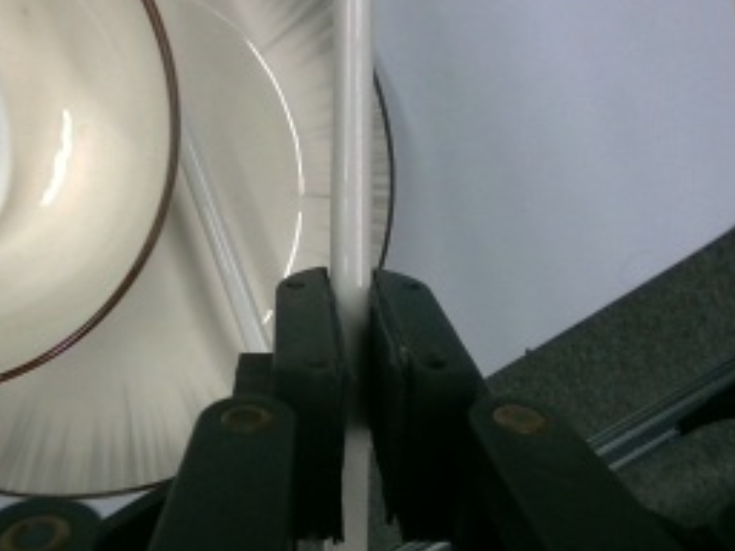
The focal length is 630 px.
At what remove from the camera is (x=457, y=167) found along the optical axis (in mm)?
221

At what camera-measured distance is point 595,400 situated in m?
1.03

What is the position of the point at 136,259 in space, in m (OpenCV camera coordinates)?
(-0.049, -0.003, 0.126)

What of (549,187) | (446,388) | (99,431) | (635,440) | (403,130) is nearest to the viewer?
(446,388)

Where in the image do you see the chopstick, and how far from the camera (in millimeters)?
(351, 156), 99 millimeters

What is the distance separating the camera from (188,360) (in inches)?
7.79

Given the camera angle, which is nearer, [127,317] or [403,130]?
[127,317]

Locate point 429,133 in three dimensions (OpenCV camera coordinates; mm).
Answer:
(20, -48, 216)

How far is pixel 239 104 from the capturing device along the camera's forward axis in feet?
0.61

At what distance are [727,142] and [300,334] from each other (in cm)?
22.8

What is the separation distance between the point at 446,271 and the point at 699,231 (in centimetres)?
10.4

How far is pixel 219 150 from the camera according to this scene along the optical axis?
18.9 centimetres

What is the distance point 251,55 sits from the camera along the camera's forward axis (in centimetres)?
18.4

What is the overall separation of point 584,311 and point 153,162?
0.17 m

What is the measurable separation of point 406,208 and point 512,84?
0.06 meters

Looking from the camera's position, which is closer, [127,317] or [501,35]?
[127,317]

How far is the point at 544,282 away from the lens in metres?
0.24

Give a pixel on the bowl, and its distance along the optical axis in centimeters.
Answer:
(90, 179), 16.8 centimeters

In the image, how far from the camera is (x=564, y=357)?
1002 mm
